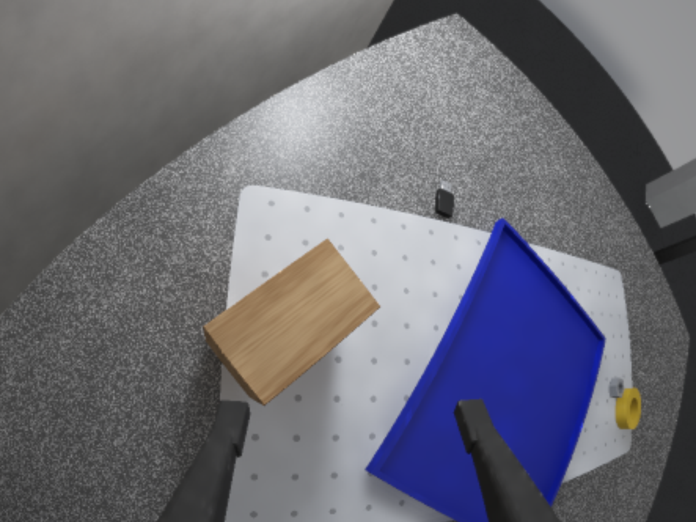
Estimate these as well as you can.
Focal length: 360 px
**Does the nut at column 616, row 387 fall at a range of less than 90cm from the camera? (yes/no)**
Yes

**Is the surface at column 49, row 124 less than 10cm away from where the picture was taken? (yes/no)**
No

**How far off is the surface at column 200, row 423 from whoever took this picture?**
Approximately 21.7cm

